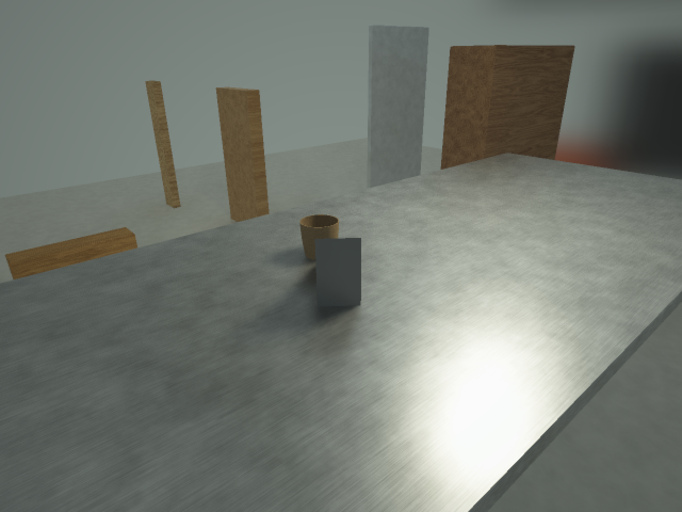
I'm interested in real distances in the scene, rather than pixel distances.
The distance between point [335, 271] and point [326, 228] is 18 centimetres.
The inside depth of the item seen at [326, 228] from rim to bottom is 7 centimetres.
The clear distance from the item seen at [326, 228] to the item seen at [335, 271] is 1 centimetre.
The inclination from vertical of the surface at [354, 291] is 0°.
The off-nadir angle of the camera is 66°.
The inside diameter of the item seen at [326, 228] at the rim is 7 centimetres.
